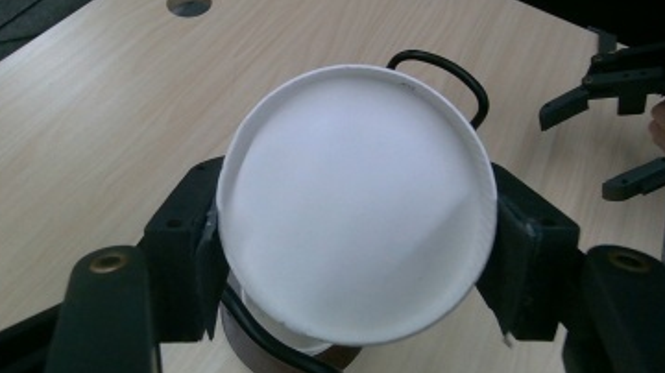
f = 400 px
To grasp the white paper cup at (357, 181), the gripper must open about 5 centimeters.
